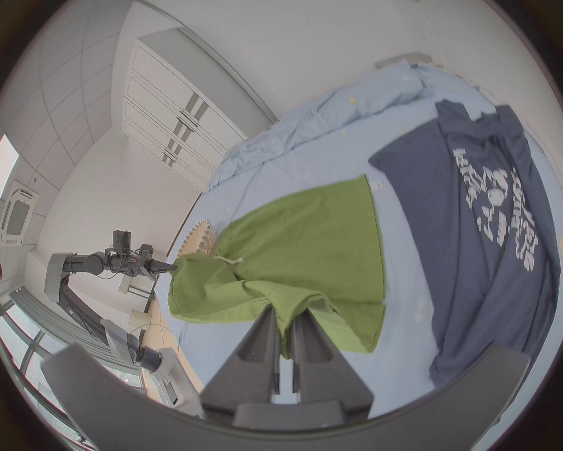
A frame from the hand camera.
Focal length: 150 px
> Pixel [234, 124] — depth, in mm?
about 1173 mm
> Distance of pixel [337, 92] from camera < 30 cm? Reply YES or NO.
NO
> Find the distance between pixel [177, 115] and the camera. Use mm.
about 1140 mm
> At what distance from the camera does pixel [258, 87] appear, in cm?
about 121.5 cm
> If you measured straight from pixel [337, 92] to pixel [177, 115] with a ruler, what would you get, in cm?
about 153.8 cm
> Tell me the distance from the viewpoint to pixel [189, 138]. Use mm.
about 1404 mm
